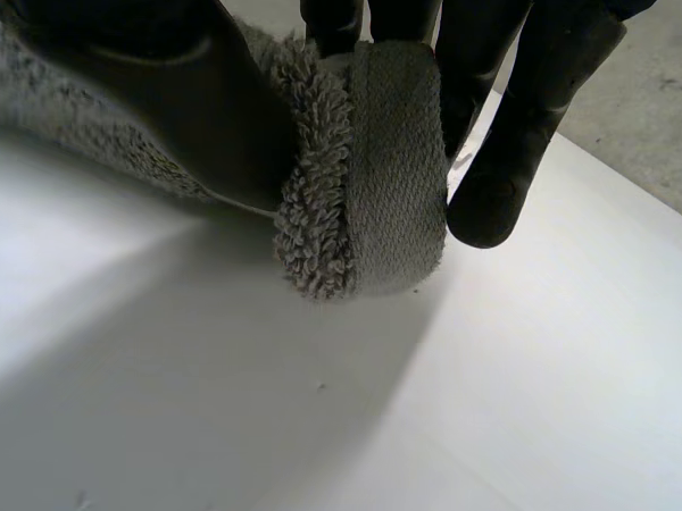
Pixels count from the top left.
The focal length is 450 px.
Question: Estimate how far from the lens the point at 368,479 is. Report lengths in millimeters. A rough figure will do. Say it as you would aloud.
Answer: One hundred fifteen millimetres

Question: closer one? the point at 447,275 / the point at 80,278
Answer: The point at 80,278

Question: Looking at this photo, is the point at 604,435 or the point at 608,273 farther from where the picture was taken?
Answer: The point at 608,273

Question: depth of the point at 663,452
Report lengths in millimeters. A rough figure will do. Say it as you would aloud.
Answer: One hundred seventy-seven millimetres

Question: What's the z-distance of the point at 234,440 from the camera, in millimeters? A rough figure will do. Say it as you would aloud.
Answer: One hundred eight millimetres

